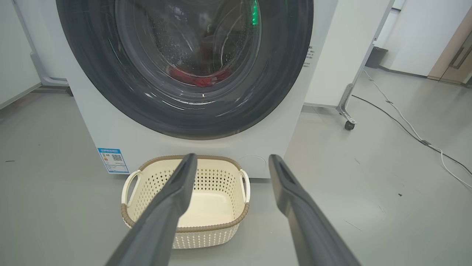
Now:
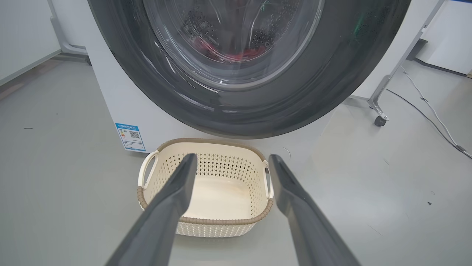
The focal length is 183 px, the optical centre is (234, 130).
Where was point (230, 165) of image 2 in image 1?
[211, 178]
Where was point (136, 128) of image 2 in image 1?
[118, 151]
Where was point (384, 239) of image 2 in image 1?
[360, 232]
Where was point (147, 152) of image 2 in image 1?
[130, 173]
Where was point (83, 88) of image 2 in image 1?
[64, 118]
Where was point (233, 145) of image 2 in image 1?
[212, 158]
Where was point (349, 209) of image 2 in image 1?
[326, 208]
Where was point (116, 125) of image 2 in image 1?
[99, 150]
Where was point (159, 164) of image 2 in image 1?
[142, 182]
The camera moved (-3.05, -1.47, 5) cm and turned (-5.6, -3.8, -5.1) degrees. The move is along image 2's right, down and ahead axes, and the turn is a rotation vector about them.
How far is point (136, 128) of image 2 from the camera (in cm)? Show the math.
Same point in image 1: (118, 151)
Lens distortion: small
Corrected for the turn = (118, 151) rotated by (5.6, 3.8, 5.1) degrees = (134, 123)
Shift in y = 123 - 128 = -5 px, too small to triangulate
Depth ≈ 50.3 cm
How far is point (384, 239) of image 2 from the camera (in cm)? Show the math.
Same point in image 1: (360, 232)
Lens distortion: too large to triangulate
Depth ≈ 49.4 cm
